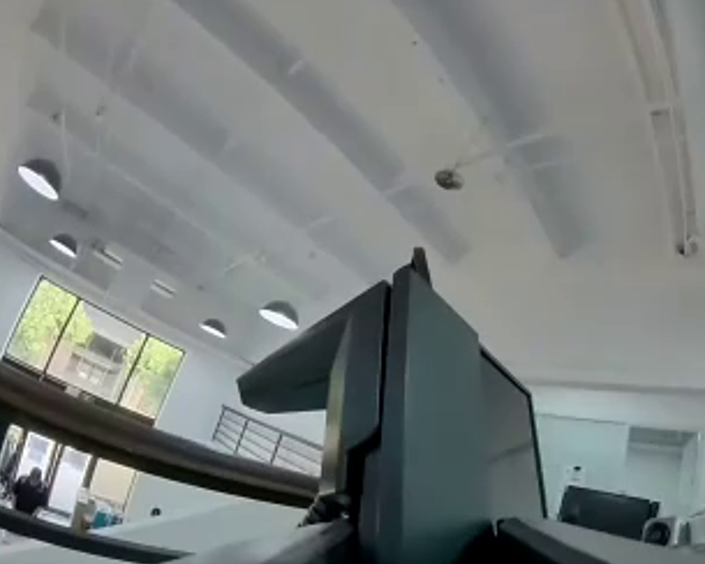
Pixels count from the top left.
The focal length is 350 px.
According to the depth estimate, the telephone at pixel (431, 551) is 0.07 meters from the camera.
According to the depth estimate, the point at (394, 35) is 2.60 meters from the camera.
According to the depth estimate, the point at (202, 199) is 5.01 meters from the camera.
